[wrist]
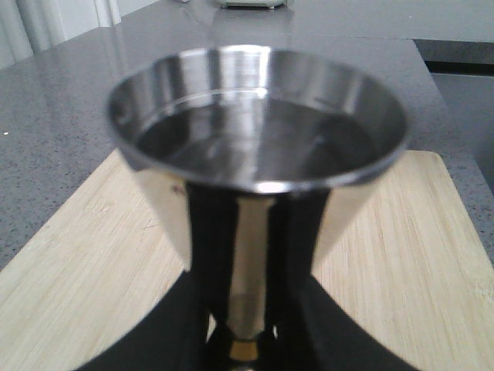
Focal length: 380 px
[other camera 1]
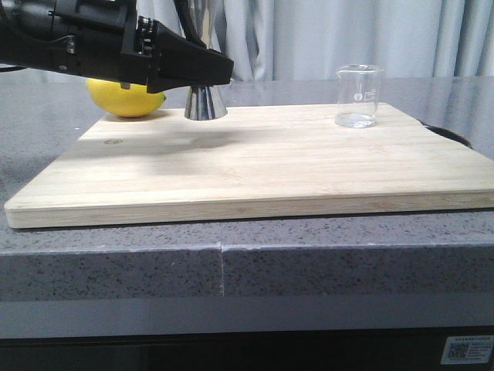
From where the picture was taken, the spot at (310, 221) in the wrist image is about 58 millimetres away.
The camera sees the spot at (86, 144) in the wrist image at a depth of 385 millimetres.
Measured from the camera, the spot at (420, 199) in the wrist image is 272 millimetres away.
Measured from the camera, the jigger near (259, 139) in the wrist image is 98 millimetres away.
